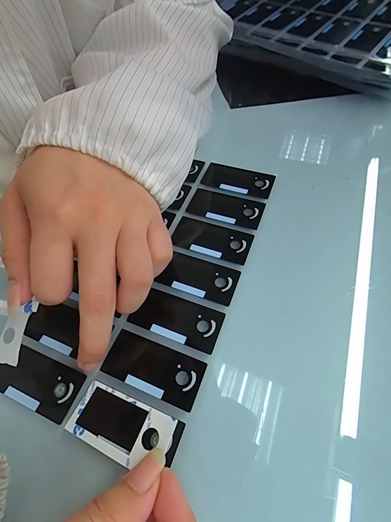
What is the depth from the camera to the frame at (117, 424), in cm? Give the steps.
Opposite edges: (76, 408), (174, 455)
Real size across the line of sight ≈ 5.7 cm
Apparent size = sqrt((174 - 76)^2 + (455 - 408)^2) = 109 px
Focal length ≈ 270 px
Depth = focal length * real size / apparent size = 270 * 5.7 / 109 = 14.1 cm
